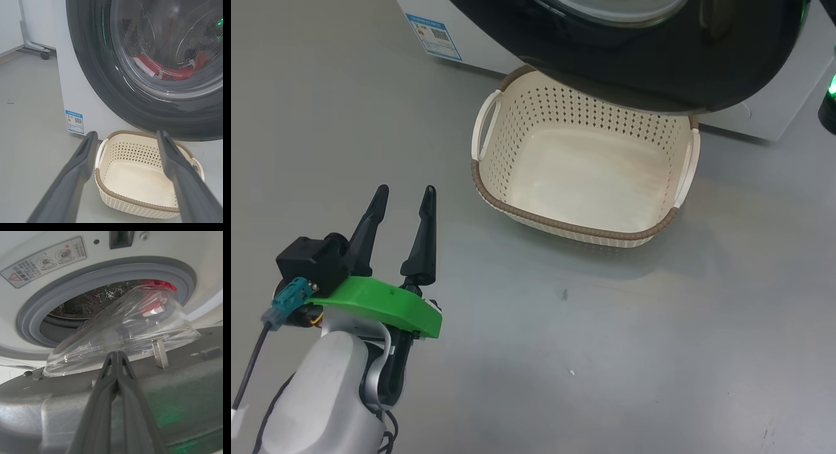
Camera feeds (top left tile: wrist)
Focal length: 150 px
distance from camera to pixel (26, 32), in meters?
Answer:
0.763 m.
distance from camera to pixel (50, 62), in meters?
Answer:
0.770 m.
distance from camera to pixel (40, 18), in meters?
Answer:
0.700 m.
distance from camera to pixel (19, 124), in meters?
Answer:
0.513 m.
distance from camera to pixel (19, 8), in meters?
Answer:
0.692 m.
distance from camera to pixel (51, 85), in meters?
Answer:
0.656 m.
